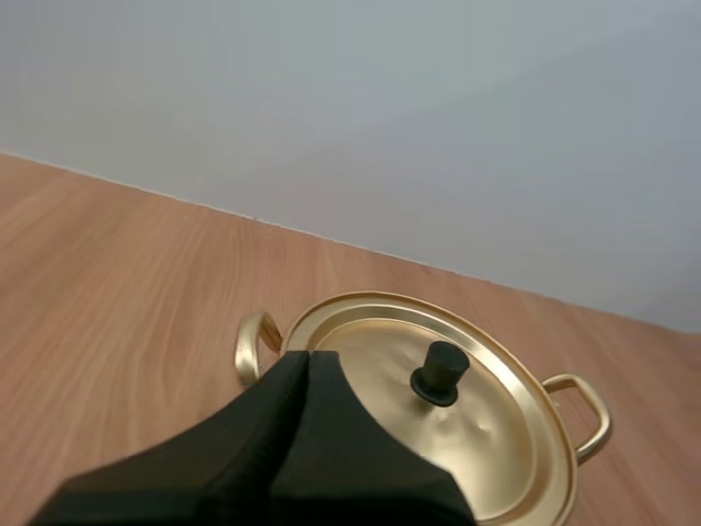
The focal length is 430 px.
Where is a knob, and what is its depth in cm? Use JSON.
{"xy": [434, 380], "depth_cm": 22.1}
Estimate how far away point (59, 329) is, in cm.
27.5
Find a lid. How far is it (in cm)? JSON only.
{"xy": [500, 438], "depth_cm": 22.6}
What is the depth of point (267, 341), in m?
0.237
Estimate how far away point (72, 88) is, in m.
0.396
